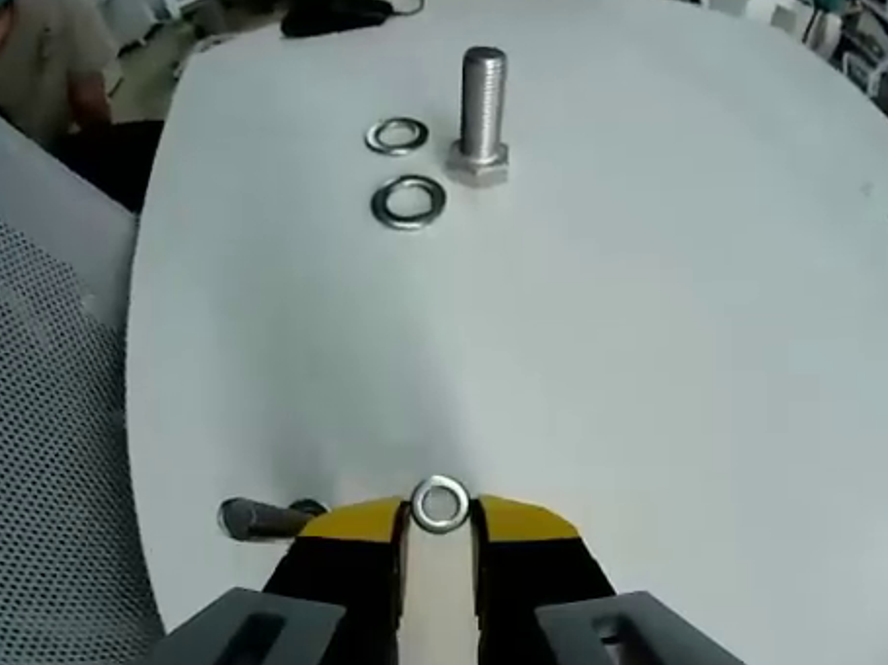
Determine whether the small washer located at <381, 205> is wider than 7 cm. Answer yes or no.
No
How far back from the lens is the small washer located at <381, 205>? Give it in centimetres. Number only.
18.9
